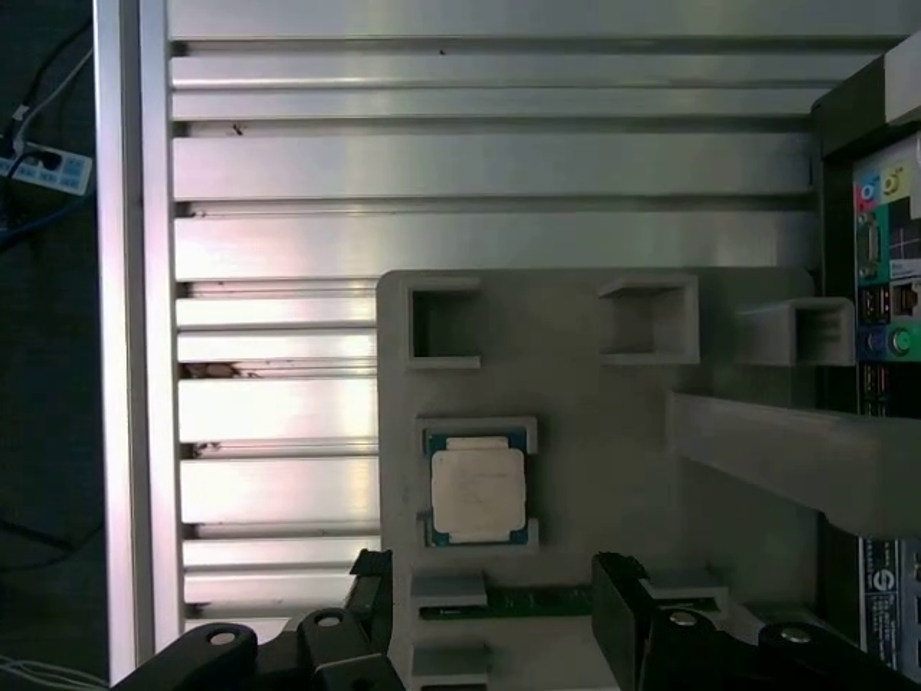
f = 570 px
**What would you say the width of the grey holder block at [803, 330] is, in centimetres?**
About 2.8cm across.

**Please report the distance between the lens and the grey holder block at [803, 330]. In centimetres, please.**
Around 25.6cm.

